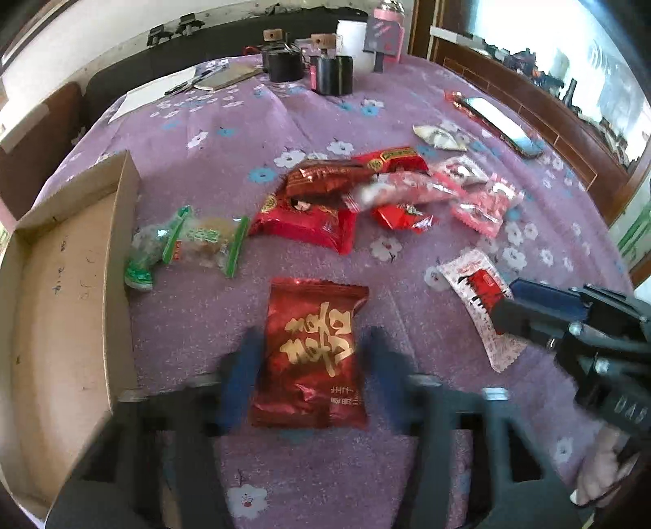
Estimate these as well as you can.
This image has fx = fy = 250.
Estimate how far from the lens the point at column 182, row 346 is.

About 11.7 cm

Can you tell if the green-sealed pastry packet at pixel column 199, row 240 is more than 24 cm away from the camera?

No

